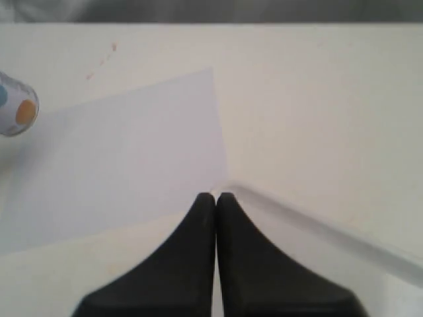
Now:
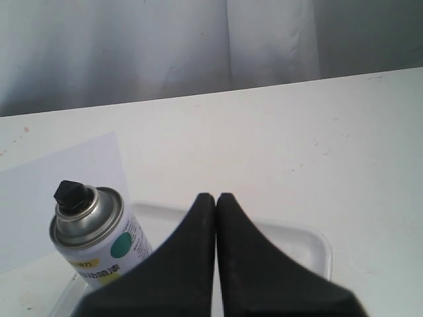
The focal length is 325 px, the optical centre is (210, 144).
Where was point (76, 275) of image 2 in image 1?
hidden
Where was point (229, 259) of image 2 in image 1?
on the gripper
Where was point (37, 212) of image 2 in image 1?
[128, 161]
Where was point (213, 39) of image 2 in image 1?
out of view
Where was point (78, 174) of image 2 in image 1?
[171, 119]
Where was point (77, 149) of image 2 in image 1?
[169, 85]
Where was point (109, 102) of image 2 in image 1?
[202, 13]
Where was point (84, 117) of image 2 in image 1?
[176, 39]
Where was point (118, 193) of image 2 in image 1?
hidden
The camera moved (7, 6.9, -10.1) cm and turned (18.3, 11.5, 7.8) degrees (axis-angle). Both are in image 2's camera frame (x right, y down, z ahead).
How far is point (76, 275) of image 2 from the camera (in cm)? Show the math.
Match in image 1: hidden, so can't triangulate
Estimated depth ≈ 35.8 cm
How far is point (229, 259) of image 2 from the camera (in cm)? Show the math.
Match in image 1: it moves with the camera, so can't triangulate
Estimated depth ≈ 7.3 cm
